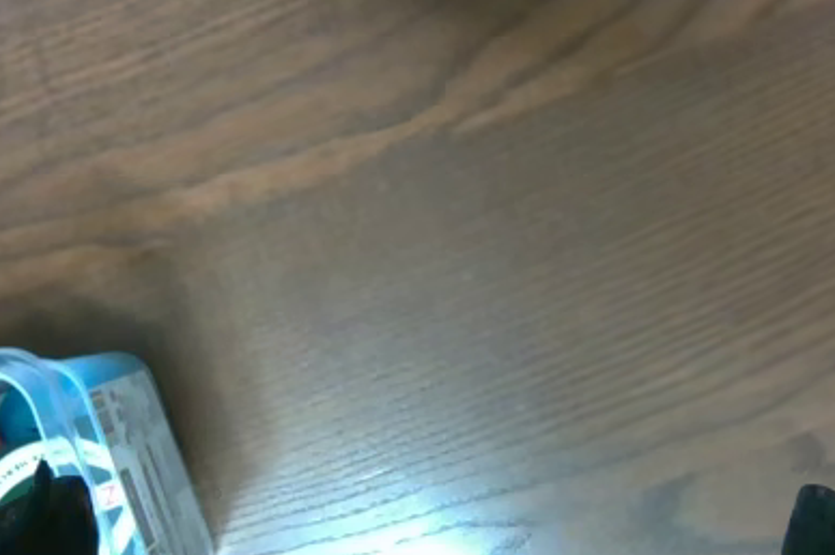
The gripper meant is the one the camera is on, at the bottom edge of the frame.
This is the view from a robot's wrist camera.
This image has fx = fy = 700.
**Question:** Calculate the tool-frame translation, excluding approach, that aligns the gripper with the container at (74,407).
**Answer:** 13.3 centimeters left, 7.5 centimeters down.

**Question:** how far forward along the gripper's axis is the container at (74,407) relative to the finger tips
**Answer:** Around 13.8 centimeters.

